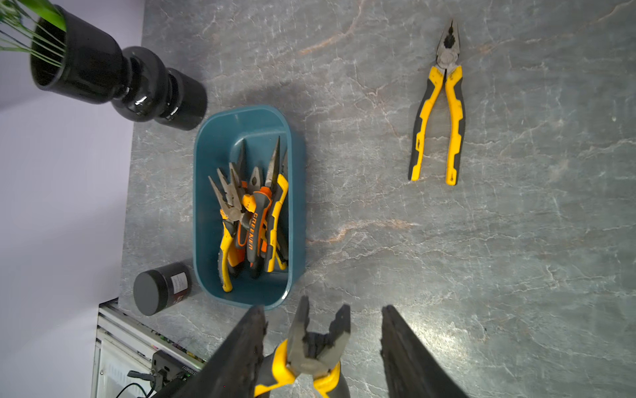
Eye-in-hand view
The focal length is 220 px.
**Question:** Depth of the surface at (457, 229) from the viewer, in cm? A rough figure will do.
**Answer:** 26 centimeters.

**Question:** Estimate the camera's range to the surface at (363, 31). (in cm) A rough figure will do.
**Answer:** 30 centimeters.

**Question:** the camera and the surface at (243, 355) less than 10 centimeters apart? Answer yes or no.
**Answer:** Yes.

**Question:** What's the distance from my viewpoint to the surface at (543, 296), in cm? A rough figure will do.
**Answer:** 23 centimeters.

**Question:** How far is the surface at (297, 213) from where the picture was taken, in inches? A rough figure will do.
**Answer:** 11 inches.

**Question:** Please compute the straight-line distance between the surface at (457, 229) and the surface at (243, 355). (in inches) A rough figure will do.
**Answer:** 10 inches.

